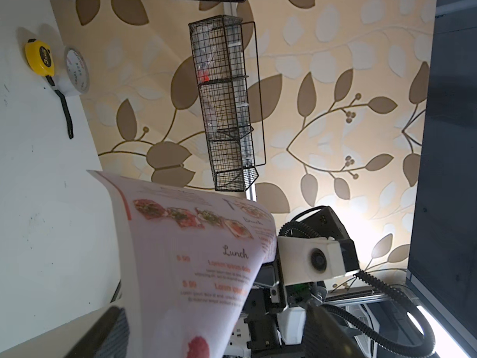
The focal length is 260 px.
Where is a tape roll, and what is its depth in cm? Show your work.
Location: (71, 77)
Opposite edges: (65, 95), (82, 55)
Apparent size = √((82 − 65)² + (95 − 55)²) = 43 px
Actual size ≈ 10.1 cm
Distance from the camera = focal length × actual size ÷ apparent size = 260 × 10.1 ÷ 43 = 61.1 cm
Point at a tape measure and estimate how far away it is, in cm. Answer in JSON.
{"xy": [40, 61], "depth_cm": 49.0}
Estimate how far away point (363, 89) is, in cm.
73.0
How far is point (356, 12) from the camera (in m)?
0.67
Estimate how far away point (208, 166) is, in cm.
80.2
